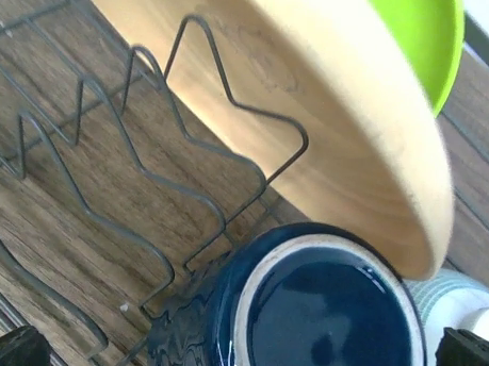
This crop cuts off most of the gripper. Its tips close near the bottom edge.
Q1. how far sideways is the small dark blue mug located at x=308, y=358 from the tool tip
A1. 2.0 cm right, approximately.

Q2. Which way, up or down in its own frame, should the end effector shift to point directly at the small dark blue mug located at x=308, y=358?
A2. Go down.

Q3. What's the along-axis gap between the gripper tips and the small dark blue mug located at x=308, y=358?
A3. 2.3 cm from the fingertips.

